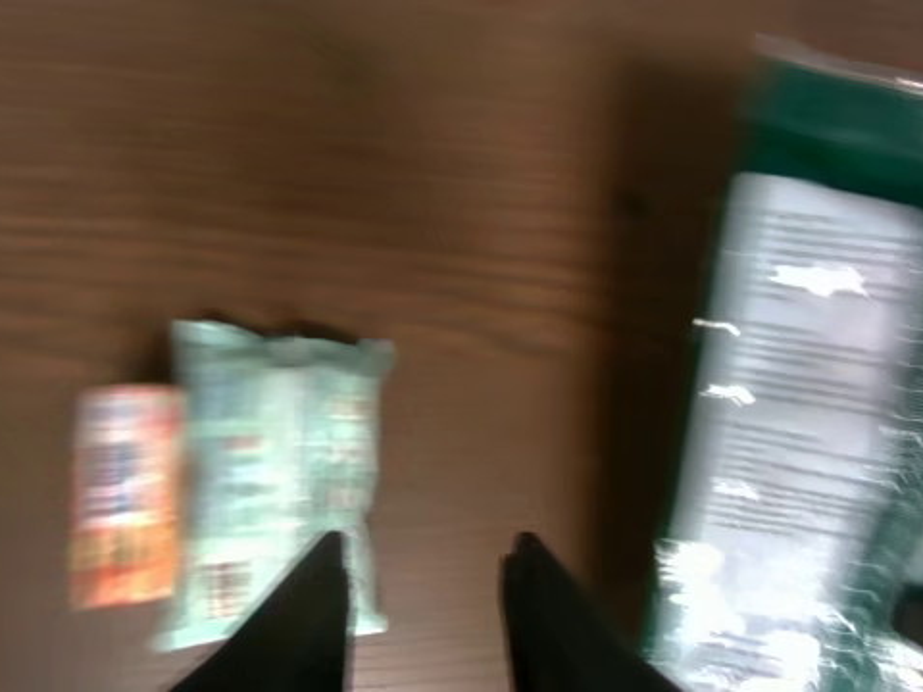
Does the end effector need a leftward or rightward shift to align with the red packet at pixel (x=129, y=423)?
Left

How much further along its pointing direction must the tool tip go to reach the level of the mint-green packet at pixel (x=847, y=348)? Report lengths in centimetres.
~12.2 centimeters

State the lateral offset of the mint-green packet at pixel (x=847, y=348) with respect to the gripper tips. Report lengths in centimetres.
14.8 centimeters right

